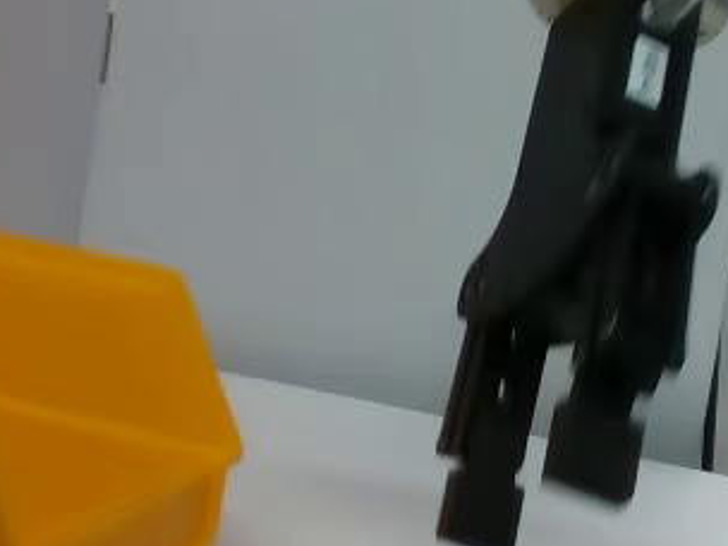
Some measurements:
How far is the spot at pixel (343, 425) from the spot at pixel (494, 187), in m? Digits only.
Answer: 0.169
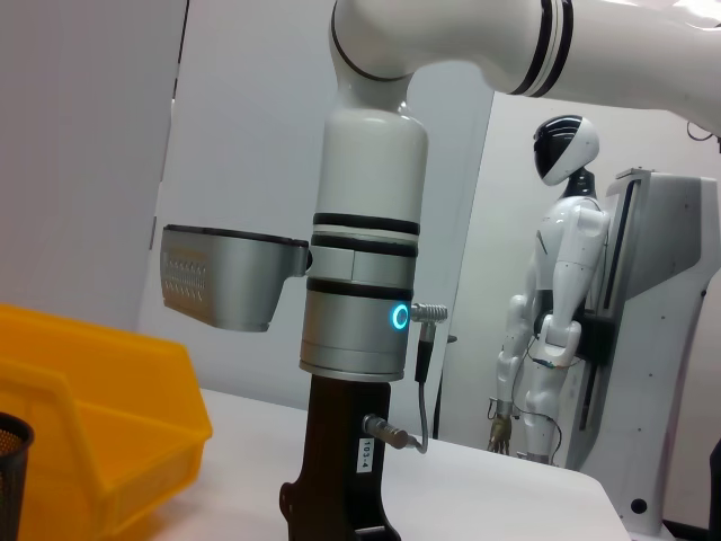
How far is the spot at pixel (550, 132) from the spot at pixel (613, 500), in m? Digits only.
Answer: 1.085
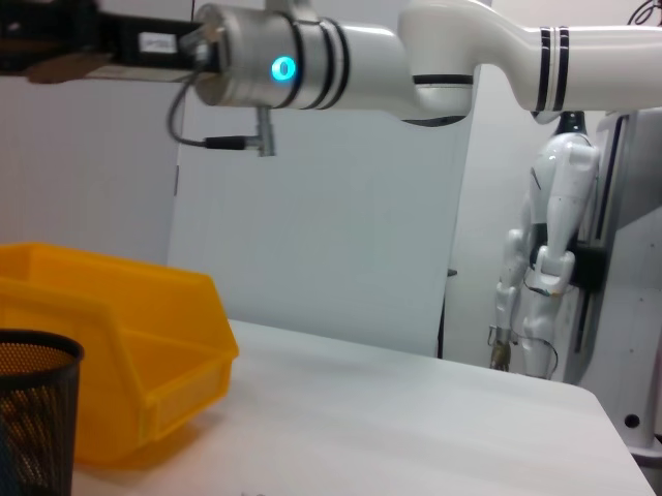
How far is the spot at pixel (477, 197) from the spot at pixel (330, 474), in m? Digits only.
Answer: 2.190
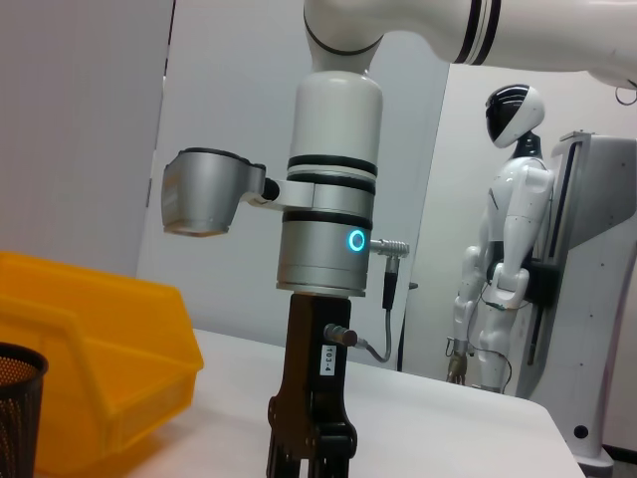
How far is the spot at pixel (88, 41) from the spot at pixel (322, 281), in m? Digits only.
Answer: 0.473
